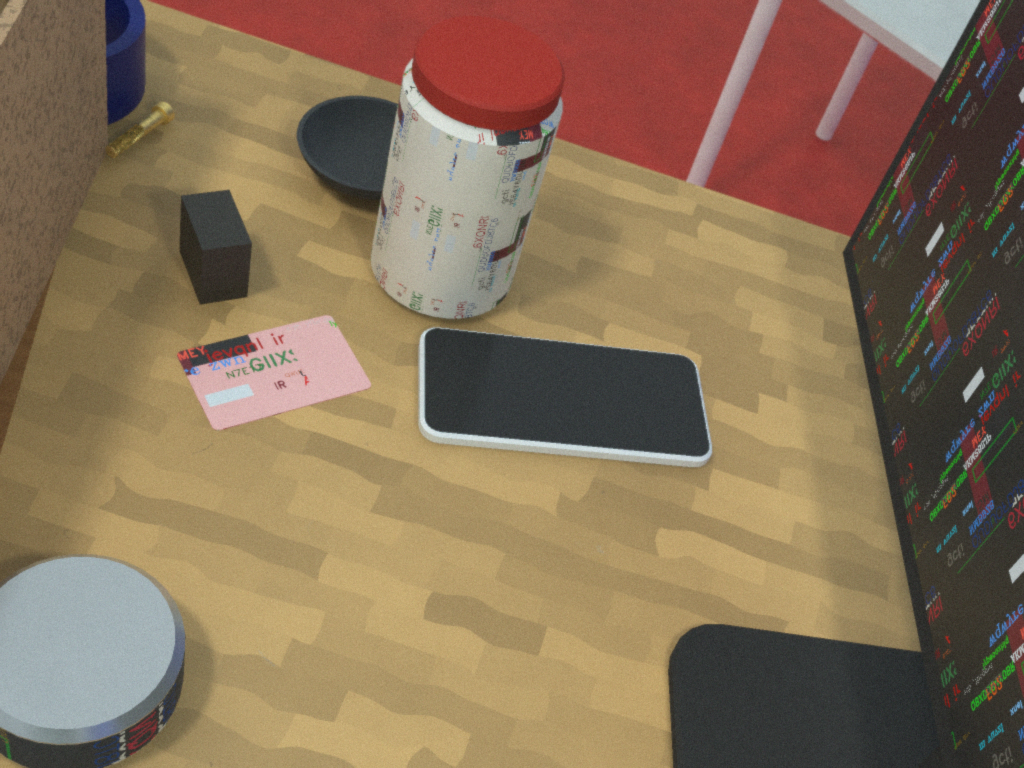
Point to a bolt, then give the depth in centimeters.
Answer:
(141, 129), 76.6 centimeters

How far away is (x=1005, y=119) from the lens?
0.546 metres

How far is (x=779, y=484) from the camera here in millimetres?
704

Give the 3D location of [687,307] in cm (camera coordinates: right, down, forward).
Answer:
(10.3, -4.5, 77.8)

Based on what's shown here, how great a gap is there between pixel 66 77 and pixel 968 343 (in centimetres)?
43.6

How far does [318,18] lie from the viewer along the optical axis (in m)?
2.167

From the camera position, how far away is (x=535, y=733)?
580 millimetres

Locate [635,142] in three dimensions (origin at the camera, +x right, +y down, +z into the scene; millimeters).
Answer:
(198, -387, 2130)

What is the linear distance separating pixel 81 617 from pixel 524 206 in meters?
0.297

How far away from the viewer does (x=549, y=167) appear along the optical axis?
2.741 feet

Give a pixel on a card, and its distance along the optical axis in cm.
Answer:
[272,372], 68.0 cm

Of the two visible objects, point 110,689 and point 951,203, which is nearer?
point 110,689

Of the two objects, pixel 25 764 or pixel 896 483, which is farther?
pixel 896 483

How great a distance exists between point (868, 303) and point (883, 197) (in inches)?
2.10

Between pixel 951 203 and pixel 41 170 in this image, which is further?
pixel 41 170

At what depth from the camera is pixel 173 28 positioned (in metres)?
0.847

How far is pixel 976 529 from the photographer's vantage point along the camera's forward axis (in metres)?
0.515

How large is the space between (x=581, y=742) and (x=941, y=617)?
0.163 meters

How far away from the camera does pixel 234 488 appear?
0.630 metres
